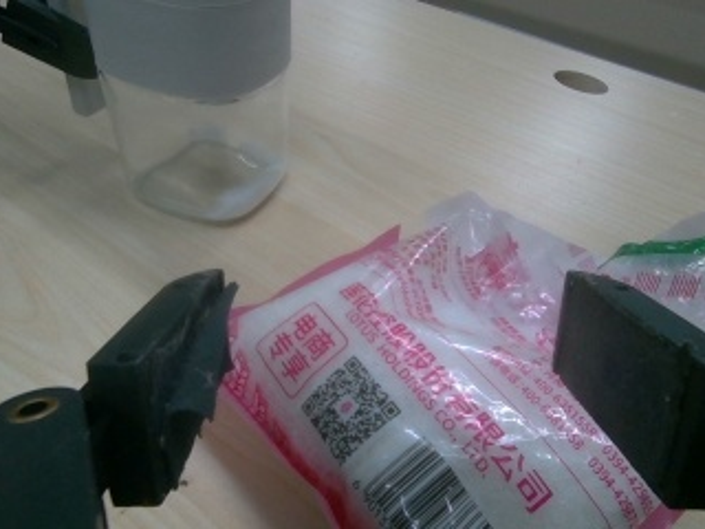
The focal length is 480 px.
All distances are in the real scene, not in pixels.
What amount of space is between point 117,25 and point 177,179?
70 mm

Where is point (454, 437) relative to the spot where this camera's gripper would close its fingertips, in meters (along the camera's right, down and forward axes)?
(0.018, 0.037, 0.007)

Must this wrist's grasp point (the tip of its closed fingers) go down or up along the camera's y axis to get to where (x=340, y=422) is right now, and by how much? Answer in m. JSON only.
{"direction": "down", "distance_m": 0.037}

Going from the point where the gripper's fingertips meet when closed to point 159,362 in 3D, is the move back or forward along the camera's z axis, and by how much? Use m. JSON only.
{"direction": "back", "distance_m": 0.045}

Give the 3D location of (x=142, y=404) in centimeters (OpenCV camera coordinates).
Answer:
(-2.8, 1.9, 6.3)

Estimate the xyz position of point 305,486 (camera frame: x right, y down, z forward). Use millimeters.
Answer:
(-16, 73, 158)

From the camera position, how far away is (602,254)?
10.41 inches

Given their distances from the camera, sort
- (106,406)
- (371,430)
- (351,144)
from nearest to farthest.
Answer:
(106,406) < (371,430) < (351,144)

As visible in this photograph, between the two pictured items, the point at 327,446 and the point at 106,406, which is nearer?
the point at 106,406

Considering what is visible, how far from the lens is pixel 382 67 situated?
42.3 centimetres

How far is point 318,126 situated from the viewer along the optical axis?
1.094 feet

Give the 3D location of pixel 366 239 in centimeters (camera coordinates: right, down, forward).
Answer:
(0.7, -1.3, 25.1)

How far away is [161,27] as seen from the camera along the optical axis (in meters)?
0.18

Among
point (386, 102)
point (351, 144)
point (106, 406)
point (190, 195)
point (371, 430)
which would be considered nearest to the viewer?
point (106, 406)

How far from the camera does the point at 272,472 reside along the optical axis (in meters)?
0.16

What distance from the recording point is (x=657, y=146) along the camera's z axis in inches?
14.58

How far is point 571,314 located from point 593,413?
0.062 ft

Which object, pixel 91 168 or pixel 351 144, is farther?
pixel 351 144

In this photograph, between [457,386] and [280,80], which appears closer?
[457,386]

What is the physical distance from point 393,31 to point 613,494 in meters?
0.48

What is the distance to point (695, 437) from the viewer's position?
0.07 metres

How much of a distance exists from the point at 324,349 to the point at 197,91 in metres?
0.12

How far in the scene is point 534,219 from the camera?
28.2 cm

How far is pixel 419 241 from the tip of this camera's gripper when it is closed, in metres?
0.08

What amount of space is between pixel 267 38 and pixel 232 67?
0.068 ft

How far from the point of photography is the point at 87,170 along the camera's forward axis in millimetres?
270

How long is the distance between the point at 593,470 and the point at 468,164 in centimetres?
23.2
